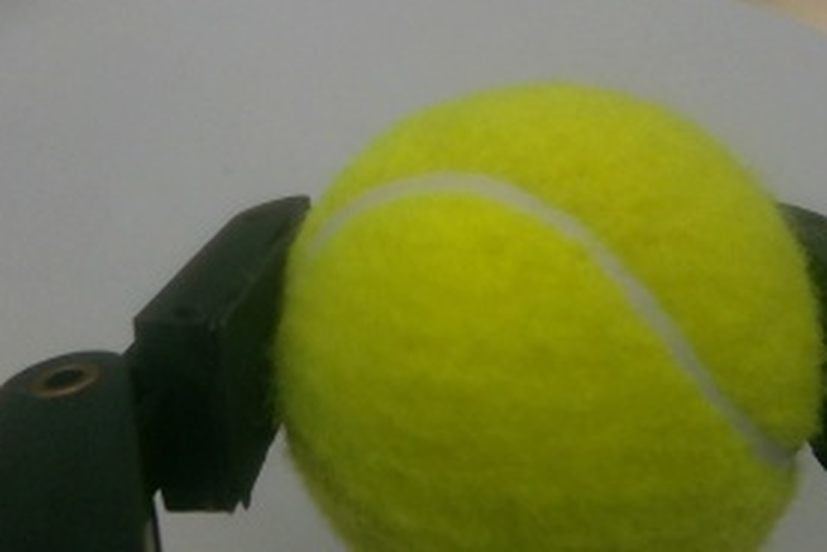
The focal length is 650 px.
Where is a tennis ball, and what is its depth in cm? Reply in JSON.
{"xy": [550, 353], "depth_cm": 6.1}
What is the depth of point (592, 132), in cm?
6.9
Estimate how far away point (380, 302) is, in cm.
6.5
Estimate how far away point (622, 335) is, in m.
0.06
